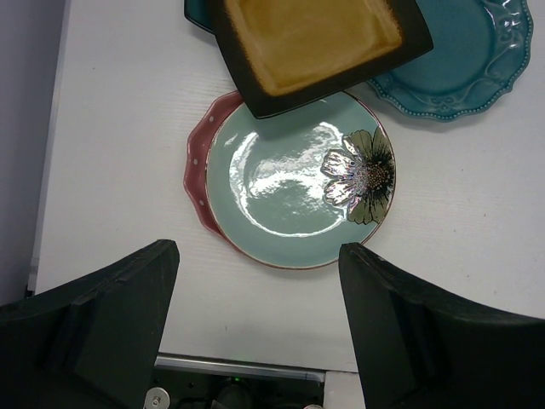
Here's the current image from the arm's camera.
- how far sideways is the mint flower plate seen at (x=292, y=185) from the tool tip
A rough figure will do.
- Right by 3 cm.
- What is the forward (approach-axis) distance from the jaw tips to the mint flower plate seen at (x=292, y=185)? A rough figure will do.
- 16 cm.
